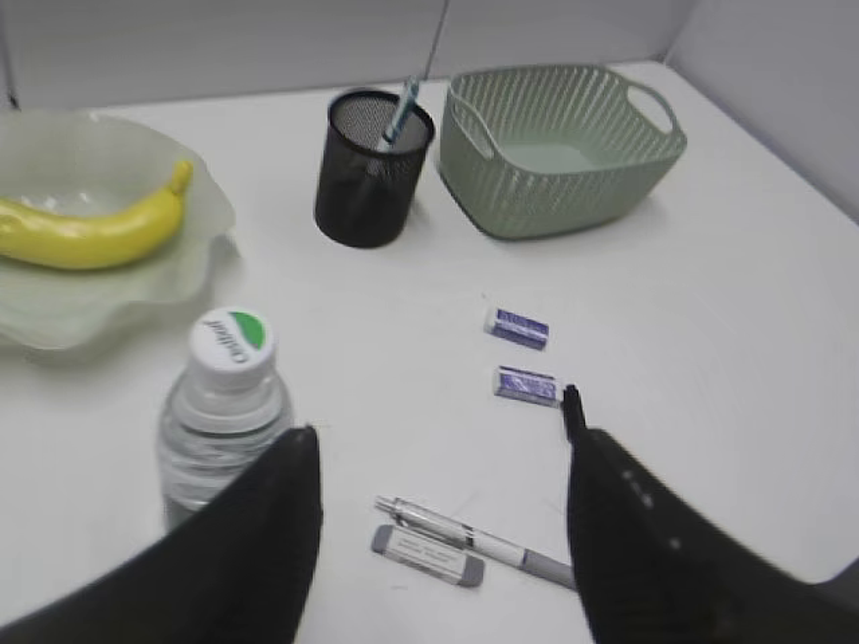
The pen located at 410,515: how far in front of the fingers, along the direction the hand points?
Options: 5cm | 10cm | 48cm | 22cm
22cm
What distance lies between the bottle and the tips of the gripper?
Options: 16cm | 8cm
16cm
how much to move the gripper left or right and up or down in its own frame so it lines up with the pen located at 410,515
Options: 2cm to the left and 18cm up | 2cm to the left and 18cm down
2cm to the left and 18cm down
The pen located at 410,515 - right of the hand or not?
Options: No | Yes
No
